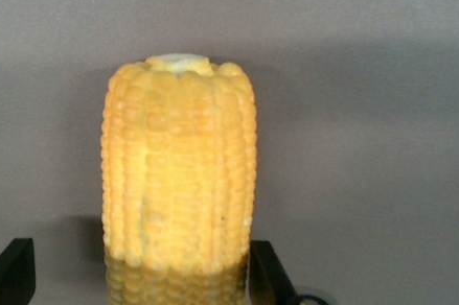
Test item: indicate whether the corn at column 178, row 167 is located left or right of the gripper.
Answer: right
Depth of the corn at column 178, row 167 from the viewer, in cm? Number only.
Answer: 11.5
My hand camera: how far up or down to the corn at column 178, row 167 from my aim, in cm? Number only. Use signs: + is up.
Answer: 4.8
